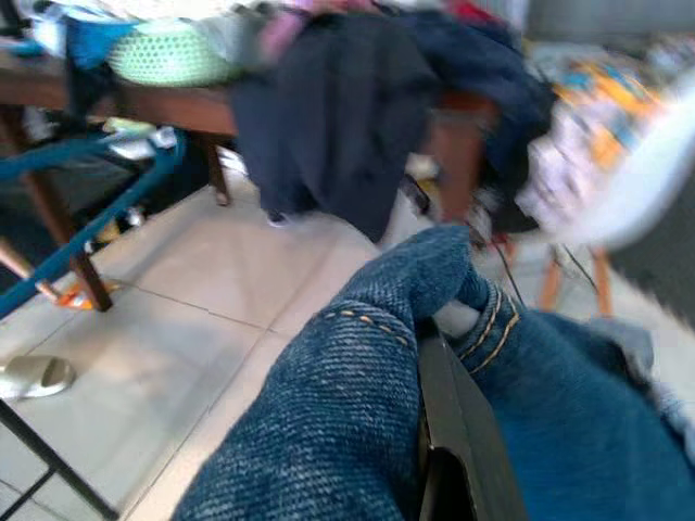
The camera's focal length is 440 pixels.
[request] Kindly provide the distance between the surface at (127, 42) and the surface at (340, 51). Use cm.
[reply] Approx. 33.9cm
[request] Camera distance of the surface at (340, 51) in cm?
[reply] Approx. 55.5cm
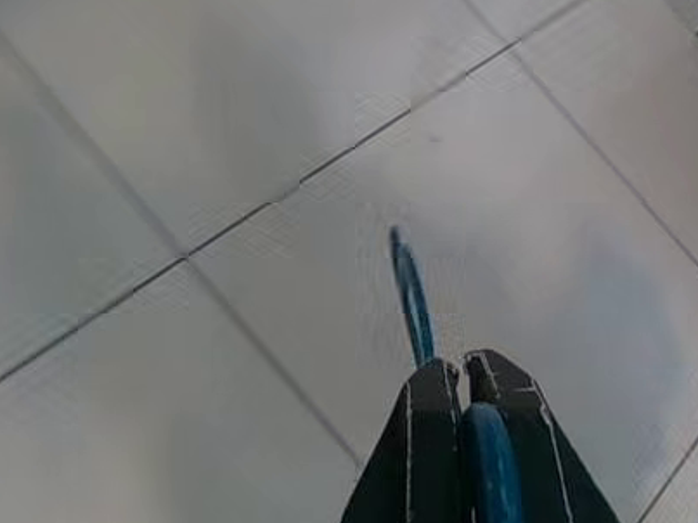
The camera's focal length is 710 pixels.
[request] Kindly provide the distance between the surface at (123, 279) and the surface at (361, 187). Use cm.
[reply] Approx. 28.3cm
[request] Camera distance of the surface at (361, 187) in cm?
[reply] Approx. 83.9cm
